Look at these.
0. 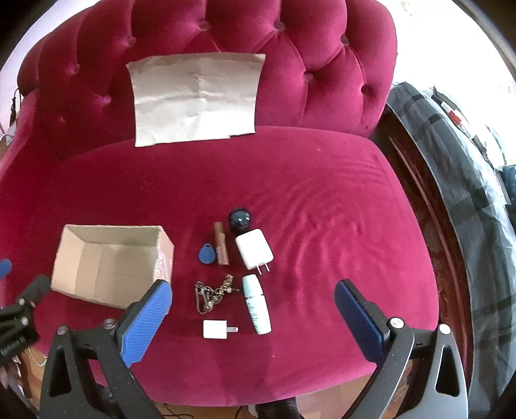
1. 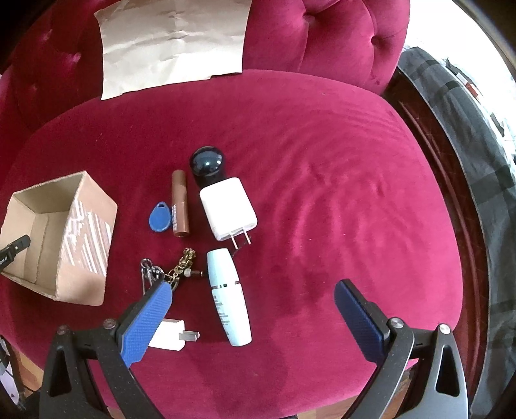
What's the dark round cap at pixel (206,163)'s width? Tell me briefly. 3.5 centimetres or so.
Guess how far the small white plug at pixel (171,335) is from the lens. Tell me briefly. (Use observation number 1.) It's roughly 14.0 centimetres from the lens.
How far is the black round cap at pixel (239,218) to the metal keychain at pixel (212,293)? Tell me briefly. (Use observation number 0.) Looks like 12.2 centimetres.
